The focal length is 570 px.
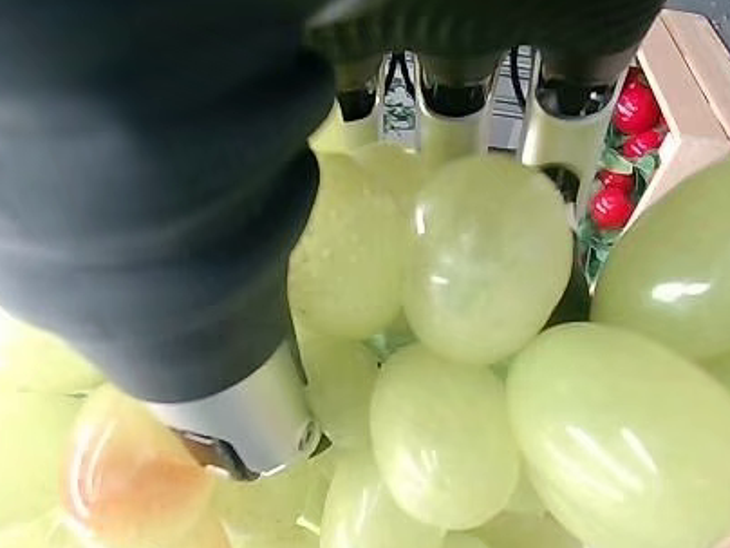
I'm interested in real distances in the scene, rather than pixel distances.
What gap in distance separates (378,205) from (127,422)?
53 millimetres

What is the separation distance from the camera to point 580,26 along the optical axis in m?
0.085

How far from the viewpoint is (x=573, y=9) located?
80 mm

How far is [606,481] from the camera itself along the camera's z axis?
0.072 meters

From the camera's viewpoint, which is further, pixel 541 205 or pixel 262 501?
pixel 262 501

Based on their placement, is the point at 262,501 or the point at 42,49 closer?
the point at 42,49

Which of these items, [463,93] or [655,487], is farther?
[463,93]

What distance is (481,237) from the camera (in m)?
0.084

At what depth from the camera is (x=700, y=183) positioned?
84 millimetres

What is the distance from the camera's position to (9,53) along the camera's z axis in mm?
45

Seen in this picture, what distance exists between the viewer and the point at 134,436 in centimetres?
8.7

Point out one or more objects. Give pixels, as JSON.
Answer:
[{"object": "grapes", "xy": [501, 371]}]

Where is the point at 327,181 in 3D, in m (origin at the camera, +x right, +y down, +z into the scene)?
(-0.006, -0.014, 0.094)

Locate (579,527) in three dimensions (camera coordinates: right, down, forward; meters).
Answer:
(0.031, 0.036, 0.078)

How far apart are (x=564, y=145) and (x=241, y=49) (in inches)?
3.93

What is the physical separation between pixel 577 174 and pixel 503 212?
66mm

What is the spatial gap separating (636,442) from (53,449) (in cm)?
9.6

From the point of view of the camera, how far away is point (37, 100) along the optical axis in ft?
0.156
